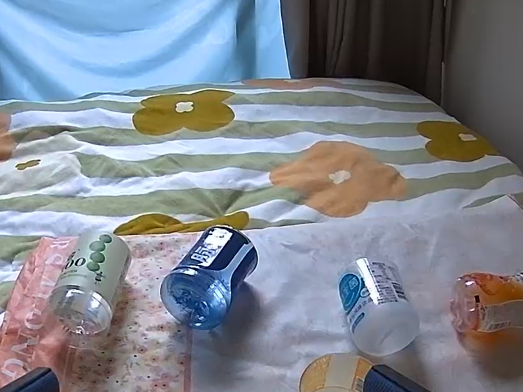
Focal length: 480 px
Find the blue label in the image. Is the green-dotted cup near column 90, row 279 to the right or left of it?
left
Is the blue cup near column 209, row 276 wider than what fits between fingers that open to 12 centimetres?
No.
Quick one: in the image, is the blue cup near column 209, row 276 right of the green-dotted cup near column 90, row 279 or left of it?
right
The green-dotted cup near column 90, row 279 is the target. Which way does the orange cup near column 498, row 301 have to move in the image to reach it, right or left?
left
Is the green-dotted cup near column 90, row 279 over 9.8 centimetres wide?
No.
